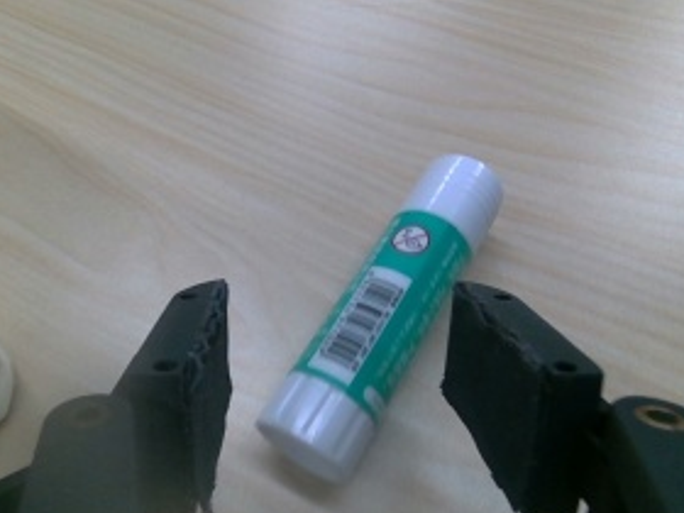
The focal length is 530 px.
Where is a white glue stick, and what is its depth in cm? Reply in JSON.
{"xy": [382, 311], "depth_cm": 13.2}
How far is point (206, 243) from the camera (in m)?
0.179
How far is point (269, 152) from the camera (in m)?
0.199
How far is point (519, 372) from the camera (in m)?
0.076
